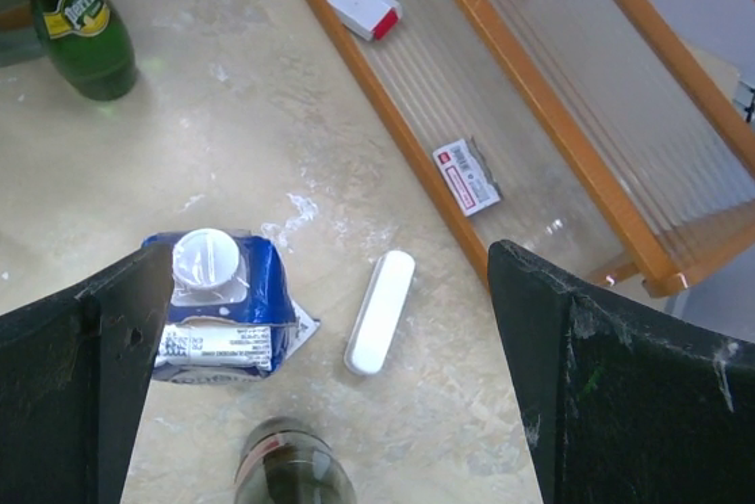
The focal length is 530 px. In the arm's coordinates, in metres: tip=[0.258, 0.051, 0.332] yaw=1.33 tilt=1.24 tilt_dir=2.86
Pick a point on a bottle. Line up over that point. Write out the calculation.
Bottle: at (83, 34)
Spot straight below the gripper: (285, 341)
Gap right in the image ~ -0.167 m
Gap up in the image ~ 0.218 m
Image right, in the arm's axes = (cos(yaw), sin(yaw)) = (cos(1.33), sin(1.33)) = (0.238, 0.971)
Image up, in the arm's axes = (-sin(yaw), cos(yaw)) = (-0.971, 0.238)
Move = gap right * image right + gap up * image up = -0.167 * (0.238, 0.971) + 0.218 * (-0.971, 0.238) = (-0.251, -0.110) m
New position = tip + move = (0.258, 0.051) + (-0.251, -0.110) = (0.007, -0.059) m
Distance to move = sqrt((-0.251)**2 + (-0.110)**2) = 0.274 m
Lined up to begin with (within 0.02 m)? 0.274 >= 0.02, so no
